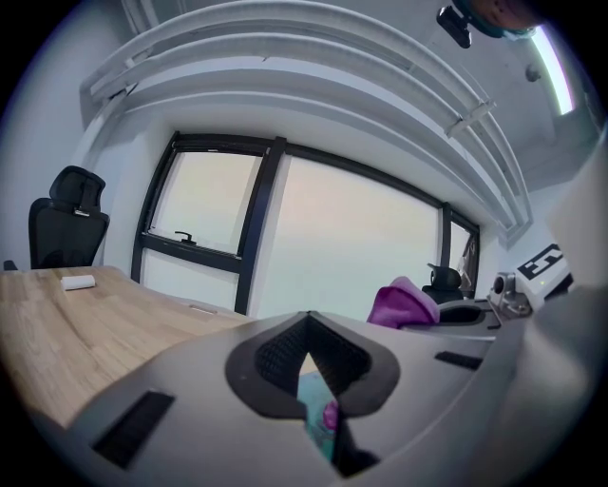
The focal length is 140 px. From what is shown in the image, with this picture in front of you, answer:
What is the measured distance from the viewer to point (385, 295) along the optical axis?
14.4cm

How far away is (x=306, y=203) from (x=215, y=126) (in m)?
0.88

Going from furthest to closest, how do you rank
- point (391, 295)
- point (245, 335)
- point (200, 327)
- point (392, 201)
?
point (392, 201) → point (200, 327) → point (391, 295) → point (245, 335)

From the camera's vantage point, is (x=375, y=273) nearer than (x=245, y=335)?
No

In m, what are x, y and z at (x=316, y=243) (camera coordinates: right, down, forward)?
(0.079, 0.001, 0.945)

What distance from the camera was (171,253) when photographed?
74.5 cm

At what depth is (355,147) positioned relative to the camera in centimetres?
82.9

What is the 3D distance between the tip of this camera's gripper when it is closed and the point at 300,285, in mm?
831

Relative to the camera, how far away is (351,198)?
100.7 cm

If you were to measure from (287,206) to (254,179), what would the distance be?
0.981ft

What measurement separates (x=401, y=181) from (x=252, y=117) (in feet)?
4.01

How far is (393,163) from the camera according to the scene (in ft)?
2.84

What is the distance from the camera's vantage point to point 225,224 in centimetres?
86.1

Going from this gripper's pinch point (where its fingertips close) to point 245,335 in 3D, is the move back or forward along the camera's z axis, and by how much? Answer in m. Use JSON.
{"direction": "back", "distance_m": 0.042}

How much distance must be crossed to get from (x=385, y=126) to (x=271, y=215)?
0.96 metres

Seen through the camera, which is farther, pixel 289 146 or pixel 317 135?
pixel 289 146

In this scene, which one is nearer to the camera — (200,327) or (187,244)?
(200,327)

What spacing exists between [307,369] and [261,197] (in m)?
0.82

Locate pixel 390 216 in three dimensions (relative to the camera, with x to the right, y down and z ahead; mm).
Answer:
(694, -221, 1047)

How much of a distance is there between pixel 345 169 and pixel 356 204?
0.28 metres

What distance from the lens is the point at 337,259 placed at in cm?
95.7

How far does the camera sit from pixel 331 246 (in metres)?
0.96

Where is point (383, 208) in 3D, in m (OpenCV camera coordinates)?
(0.623, -0.279, 1.041)

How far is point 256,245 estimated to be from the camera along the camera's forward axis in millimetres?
788

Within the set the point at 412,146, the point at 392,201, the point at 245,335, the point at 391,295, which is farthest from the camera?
the point at 392,201

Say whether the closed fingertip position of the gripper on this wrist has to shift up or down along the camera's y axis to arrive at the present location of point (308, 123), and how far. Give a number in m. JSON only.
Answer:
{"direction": "up", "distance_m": 0.764}

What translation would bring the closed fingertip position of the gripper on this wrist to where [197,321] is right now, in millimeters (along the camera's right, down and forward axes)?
(-351, 196, 251)
